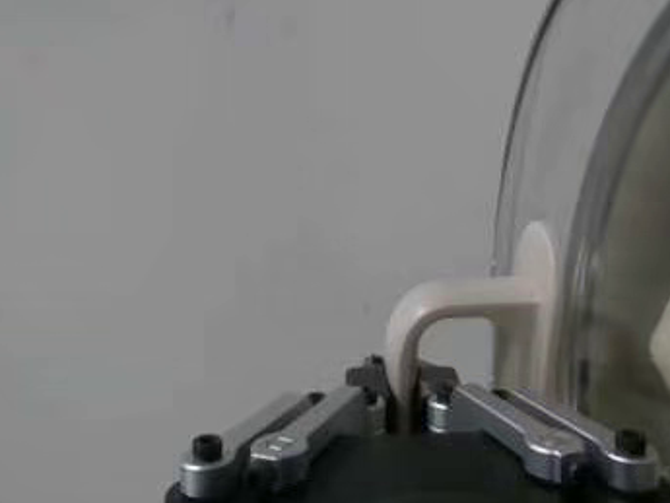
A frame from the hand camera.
Question: Estimate the real-world distance between the spot at (226, 255) and the spot at (22, 383). (in cm) A rough figure will do.
Answer: 21 centimeters.

Question: Can you tell how far the spot at (226, 255) is from the camera (cm)? A rough figure will do.
Answer: 54 centimeters.

Question: Taking depth into account, what's the distance between the spot at (329, 199) and the spot at (435, 80) (cm)? A rough figure will do.
Answer: 13 centimeters.

